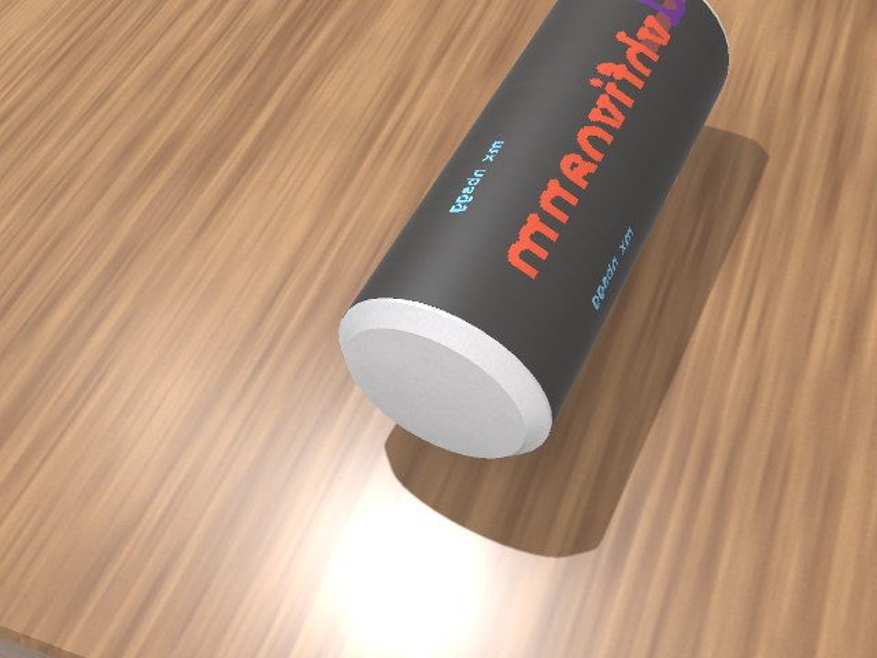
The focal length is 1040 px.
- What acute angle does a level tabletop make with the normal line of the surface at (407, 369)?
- ~0 deg
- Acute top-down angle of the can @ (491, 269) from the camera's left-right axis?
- ~63 deg
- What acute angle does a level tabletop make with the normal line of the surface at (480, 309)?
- ~66 deg
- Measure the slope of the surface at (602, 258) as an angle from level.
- ~67 deg
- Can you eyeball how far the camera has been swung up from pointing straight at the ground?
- ~41 deg
